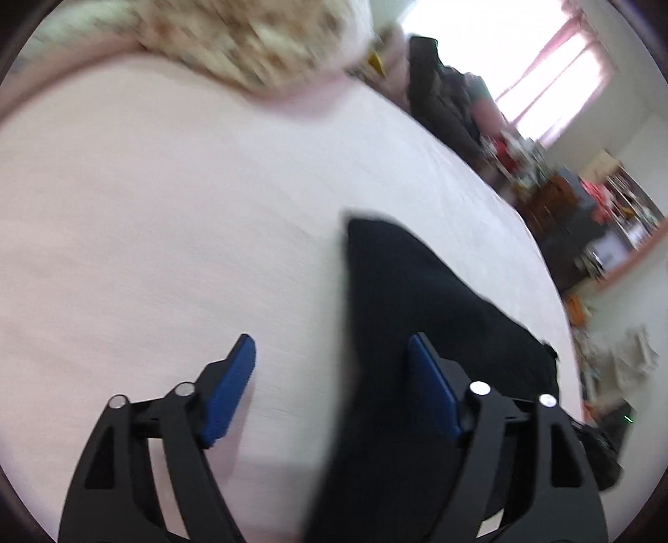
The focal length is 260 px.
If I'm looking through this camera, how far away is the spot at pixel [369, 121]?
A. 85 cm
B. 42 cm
B.
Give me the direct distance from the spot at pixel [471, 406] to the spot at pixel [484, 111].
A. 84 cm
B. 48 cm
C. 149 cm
C.
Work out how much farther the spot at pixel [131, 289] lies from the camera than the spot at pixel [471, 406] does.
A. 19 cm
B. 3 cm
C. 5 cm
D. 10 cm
B.
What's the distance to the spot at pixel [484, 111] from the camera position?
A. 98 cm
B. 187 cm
A.
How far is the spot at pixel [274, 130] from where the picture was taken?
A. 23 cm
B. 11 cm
A.
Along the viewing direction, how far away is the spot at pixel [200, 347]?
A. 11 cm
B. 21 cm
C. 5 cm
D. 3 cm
A.
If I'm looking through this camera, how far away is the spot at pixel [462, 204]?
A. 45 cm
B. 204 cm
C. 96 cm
A.
